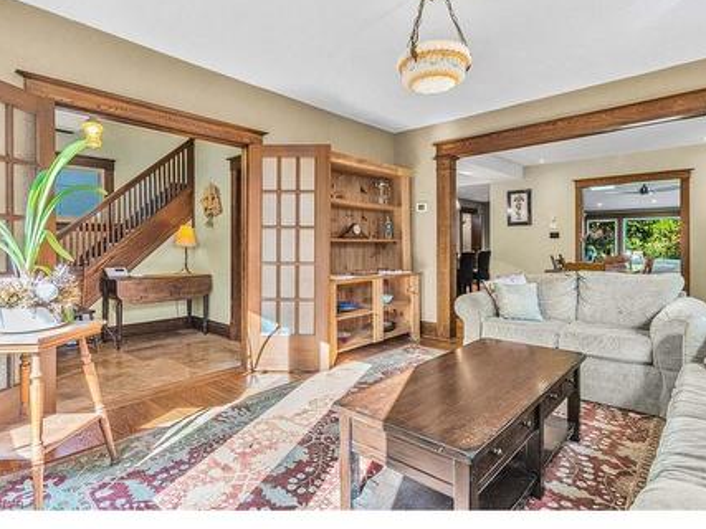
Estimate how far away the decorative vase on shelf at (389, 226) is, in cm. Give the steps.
Endpoints: (389, 215), (388, 239)
Real span ≈ 28.4 cm
Span in the image = √((389 - 388)² + (239 - 215)²) = 24 px
Focal length ≈ 400 px
Depth = focal length × real span / span in the image = 400 × 28.4 / 24 = 473.3 cm
